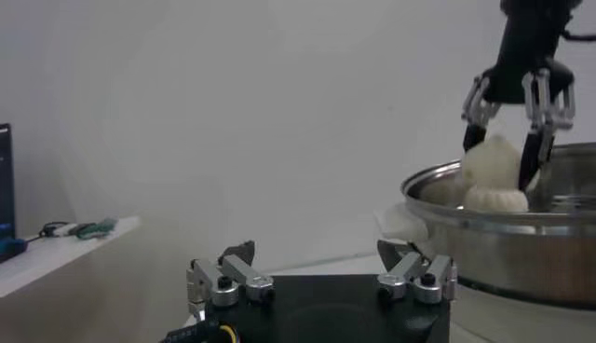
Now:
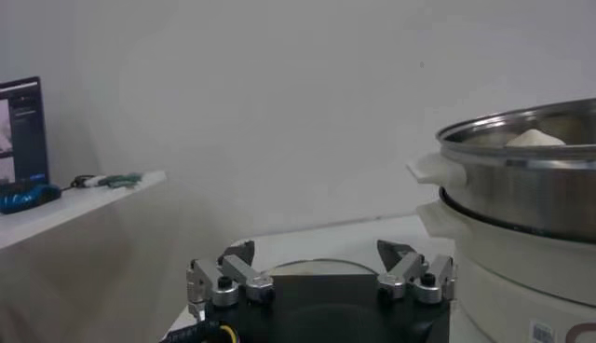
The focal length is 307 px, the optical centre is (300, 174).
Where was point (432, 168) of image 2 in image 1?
[397, 222]
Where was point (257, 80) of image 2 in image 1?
[233, 124]
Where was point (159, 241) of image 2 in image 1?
[134, 287]
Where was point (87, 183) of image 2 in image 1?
[56, 232]
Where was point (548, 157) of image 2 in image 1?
[496, 222]
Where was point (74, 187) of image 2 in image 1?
[43, 237]
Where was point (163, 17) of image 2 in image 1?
[140, 64]
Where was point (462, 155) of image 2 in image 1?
[423, 211]
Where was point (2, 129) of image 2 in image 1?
out of view
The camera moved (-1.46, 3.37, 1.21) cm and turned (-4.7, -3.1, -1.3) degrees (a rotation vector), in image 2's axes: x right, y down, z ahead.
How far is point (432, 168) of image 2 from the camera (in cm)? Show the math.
Match in image 1: (397, 222)
Lens distortion: small
With the camera's turn undone = (397, 222) rotated by (4.7, 3.1, 1.3) degrees = (414, 200)
Disparity in y = 200 - 168 = 32 px
Pixels from centre = 200 - 174 = 26 px
Depth = (focal length * move down - pixels from centre * move ahead) / disparity = (307 * 3.37 - 26 * 1.21) / 32 = (1034.59 - 31.46) / 32 = 1003.13 / 32 = 31.3 cm
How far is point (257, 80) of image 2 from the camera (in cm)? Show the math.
Match in image 1: (233, 124)
Lens distortion: small
With the camera's turn undone = (233, 124) rotated by (4.7, 3.1, 1.3) degrees = (251, 97)
Disparity in y = 97 - 80 = 17 px
Pixels from centre = 97 - 174 = -77 px
Depth = (focal length * move down - pixels from centre * move ahead) / disparity = (307 * 3.37 - (-77) * 1.21) / 17 = (1034.59 - (-93.17)) / 17 = 1127.76 / 17 = 66.3 cm
